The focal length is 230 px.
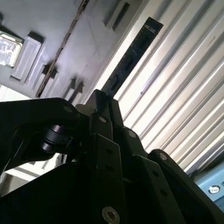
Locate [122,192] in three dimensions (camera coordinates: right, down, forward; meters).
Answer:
(0.003, 0.026, 0.073)

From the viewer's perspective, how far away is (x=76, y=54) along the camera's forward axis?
258 mm

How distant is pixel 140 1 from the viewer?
0.240 m

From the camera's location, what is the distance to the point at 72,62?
26.3cm

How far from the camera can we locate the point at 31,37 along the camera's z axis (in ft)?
0.774

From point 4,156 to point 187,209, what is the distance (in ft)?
0.246

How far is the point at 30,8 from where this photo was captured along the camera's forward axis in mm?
231

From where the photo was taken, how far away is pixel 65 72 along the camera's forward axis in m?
0.267

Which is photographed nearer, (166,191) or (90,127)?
(166,191)

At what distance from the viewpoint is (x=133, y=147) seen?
0.112m

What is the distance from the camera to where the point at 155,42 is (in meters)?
0.268

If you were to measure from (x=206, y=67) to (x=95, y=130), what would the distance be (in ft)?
0.754

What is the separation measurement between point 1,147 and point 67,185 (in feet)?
0.081

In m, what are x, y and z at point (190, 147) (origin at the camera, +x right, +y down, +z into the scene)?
(0.117, 0.053, 0.351)

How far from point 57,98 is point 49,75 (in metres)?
0.148

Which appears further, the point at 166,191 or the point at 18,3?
the point at 18,3

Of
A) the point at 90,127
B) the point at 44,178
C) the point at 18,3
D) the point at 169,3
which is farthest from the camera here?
the point at 169,3
